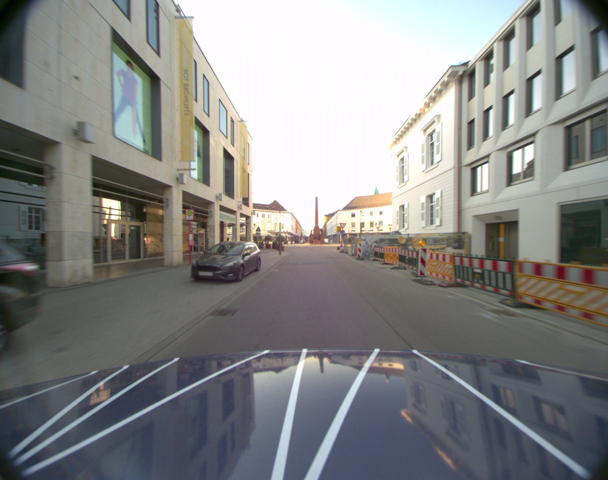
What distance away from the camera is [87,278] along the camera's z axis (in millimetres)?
6925

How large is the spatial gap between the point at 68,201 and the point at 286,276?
25.3 ft

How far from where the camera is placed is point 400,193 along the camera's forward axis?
24.0 m

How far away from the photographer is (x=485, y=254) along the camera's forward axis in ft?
44.5

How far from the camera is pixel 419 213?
1970 centimetres

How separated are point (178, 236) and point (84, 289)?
5250 millimetres

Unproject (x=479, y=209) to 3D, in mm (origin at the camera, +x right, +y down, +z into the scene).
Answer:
(10892, -2043, 13370)

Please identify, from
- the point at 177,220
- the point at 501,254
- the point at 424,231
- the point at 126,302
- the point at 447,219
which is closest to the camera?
the point at 126,302

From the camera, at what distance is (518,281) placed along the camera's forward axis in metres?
4.79

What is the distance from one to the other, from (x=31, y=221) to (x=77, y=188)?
2906 cm

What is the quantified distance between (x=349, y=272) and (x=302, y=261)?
234 inches

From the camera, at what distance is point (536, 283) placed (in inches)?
174

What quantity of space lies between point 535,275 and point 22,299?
28.5 feet

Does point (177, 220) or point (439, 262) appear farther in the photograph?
point (177, 220)

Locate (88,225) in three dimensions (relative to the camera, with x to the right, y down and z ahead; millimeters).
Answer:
(-7082, -550, 6961)

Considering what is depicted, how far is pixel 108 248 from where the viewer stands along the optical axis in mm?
11161

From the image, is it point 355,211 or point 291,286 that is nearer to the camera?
point 291,286

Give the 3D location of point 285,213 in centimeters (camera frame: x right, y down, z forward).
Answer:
(-707, -1011, 7552)

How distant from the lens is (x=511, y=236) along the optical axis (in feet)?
41.3

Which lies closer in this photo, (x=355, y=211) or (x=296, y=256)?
(x=296, y=256)

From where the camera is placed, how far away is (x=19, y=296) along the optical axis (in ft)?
9.25

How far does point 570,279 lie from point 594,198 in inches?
298

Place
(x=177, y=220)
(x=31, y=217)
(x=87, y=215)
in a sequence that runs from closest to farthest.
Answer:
(x=87, y=215) < (x=177, y=220) < (x=31, y=217)
